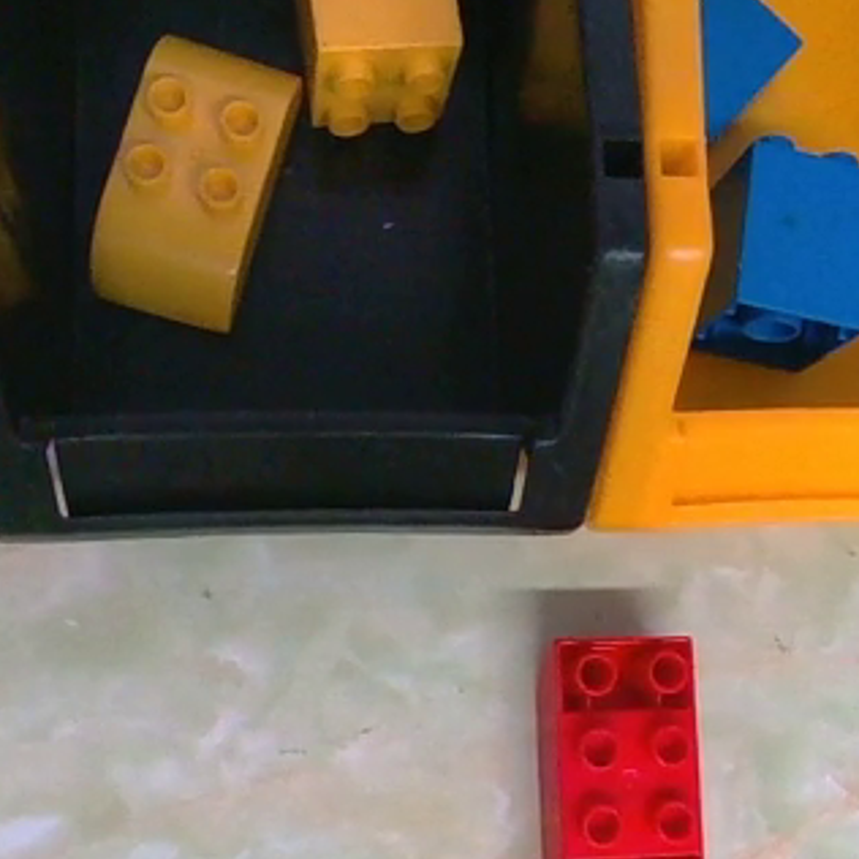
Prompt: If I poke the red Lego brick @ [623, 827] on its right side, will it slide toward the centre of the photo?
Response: yes

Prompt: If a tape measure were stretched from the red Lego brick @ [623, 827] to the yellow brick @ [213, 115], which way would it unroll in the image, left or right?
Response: left

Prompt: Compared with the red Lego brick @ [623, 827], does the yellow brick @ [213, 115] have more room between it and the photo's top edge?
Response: no

